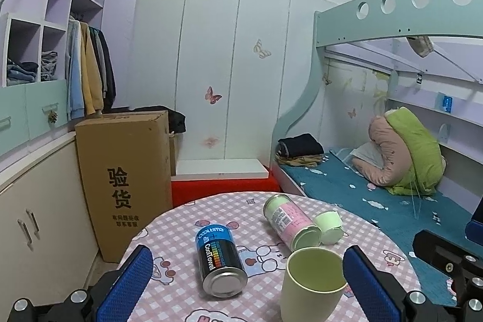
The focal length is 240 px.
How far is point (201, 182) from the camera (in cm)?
153.8
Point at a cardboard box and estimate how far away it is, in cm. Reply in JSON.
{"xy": [122, 152], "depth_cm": 100.5}
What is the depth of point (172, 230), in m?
0.48
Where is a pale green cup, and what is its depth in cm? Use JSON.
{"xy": [313, 283], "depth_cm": 30.1}
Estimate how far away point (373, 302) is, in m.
0.07
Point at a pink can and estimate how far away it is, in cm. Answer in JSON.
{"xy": [298, 232], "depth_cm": 40.3}
